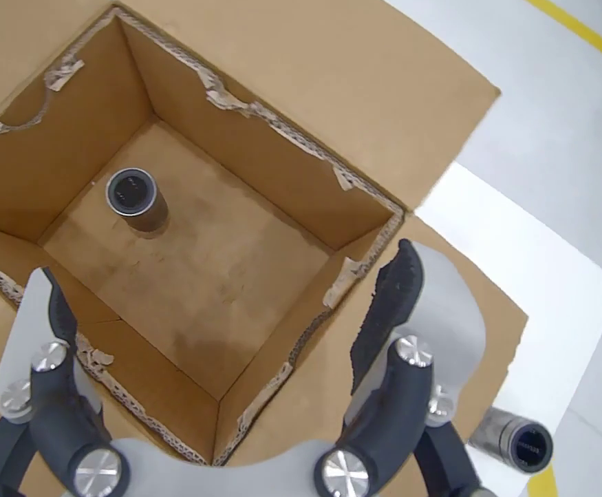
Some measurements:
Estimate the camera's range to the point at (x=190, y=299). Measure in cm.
Close to 35.8 cm.
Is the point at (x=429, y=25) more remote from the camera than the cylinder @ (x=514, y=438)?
yes
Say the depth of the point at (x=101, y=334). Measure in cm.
Its depth is about 25.6 cm.
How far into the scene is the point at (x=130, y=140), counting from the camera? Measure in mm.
Roughly 378 mm from the viewpoint.
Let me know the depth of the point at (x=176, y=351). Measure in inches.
13.5 in.
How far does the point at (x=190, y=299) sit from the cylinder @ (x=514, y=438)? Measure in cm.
My estimate is 35.4 cm.
